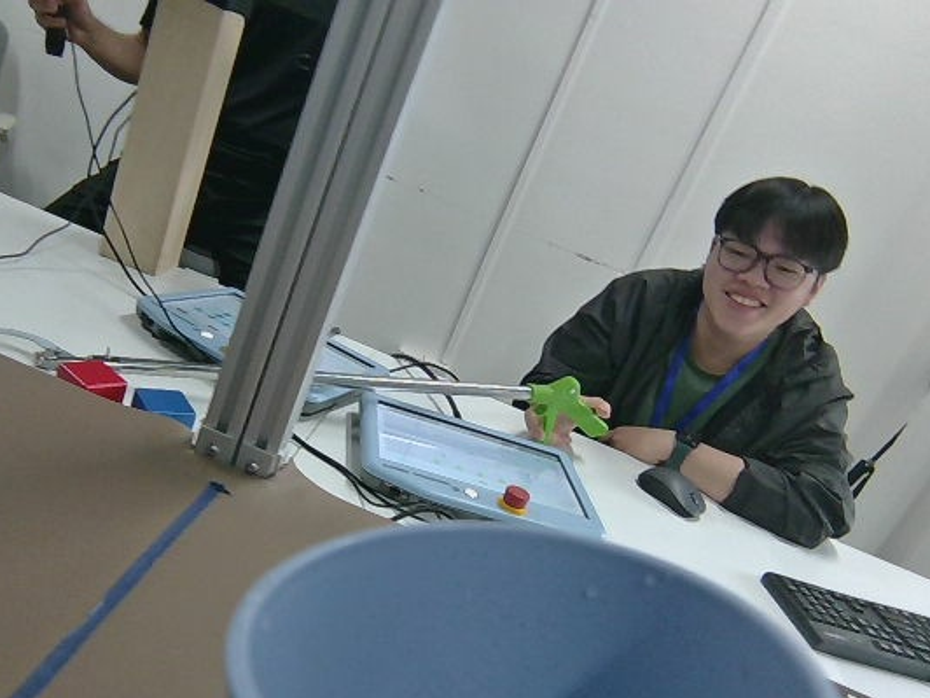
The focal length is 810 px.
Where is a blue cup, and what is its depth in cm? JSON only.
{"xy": [441, 681], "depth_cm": 18.3}
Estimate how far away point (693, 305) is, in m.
1.28
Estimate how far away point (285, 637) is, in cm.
15.7
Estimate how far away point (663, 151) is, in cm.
228.9
